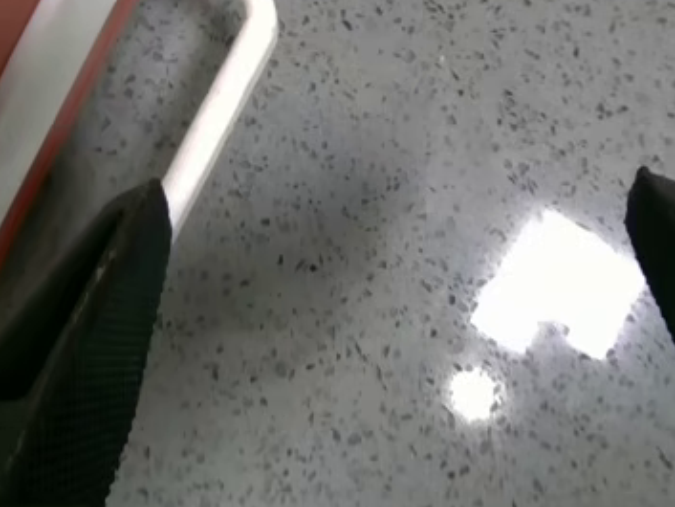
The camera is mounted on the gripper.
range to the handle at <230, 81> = 17.2 cm
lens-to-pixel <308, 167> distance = 21.8 cm
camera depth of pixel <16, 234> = 21.1 cm
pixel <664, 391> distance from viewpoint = 22.9 cm
